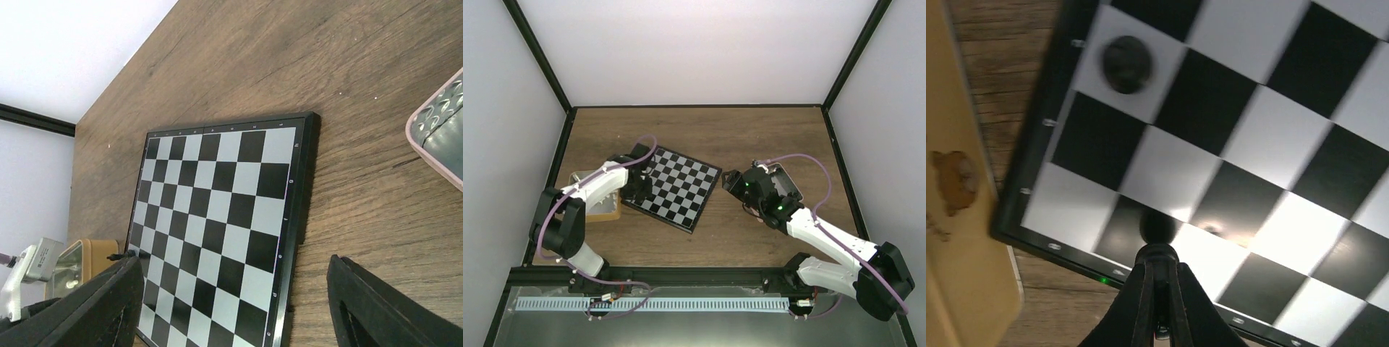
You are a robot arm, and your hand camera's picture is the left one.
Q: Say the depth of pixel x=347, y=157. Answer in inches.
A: 8.9 inches.
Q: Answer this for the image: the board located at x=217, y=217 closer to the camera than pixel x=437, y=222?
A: Nope.
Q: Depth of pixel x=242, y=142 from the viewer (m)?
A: 0.289 metres.
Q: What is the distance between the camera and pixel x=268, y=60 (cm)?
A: 30.6 centimetres.
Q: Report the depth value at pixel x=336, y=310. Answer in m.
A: 0.074 metres.
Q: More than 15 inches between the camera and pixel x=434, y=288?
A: Nope.
